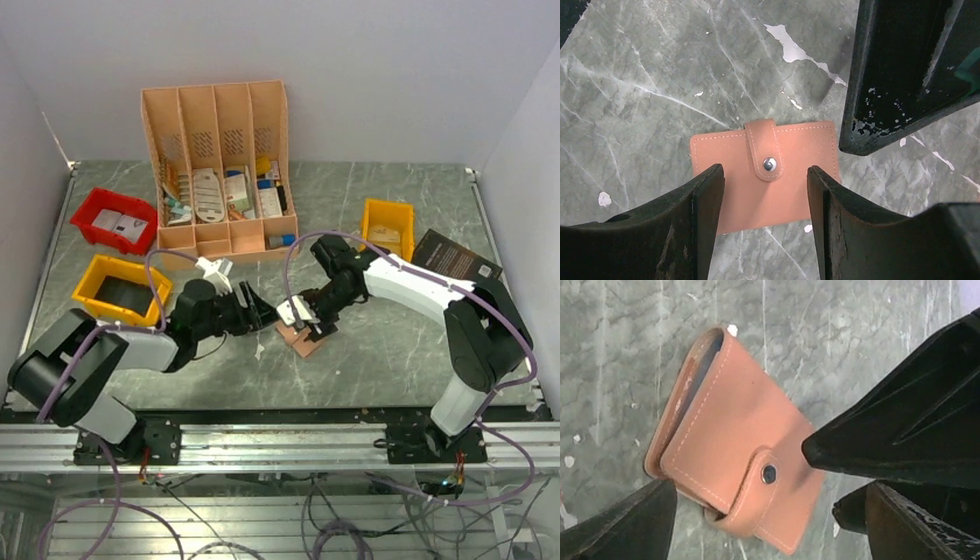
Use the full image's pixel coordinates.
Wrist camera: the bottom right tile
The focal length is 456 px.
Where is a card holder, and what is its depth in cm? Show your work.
Position in the image: (735, 451)
Endpoints: (713, 523), (771, 379)
Span in pixels = √((771 - 713)² + (523 - 379)²) = 155 px
Physical span ≈ 7.6 cm
Depth = focal length · physical span / span in pixels = 456 · 7.6 / 155 = 22.4 cm
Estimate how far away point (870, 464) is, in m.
0.165
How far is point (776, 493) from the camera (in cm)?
22.9
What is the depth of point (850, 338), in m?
0.348
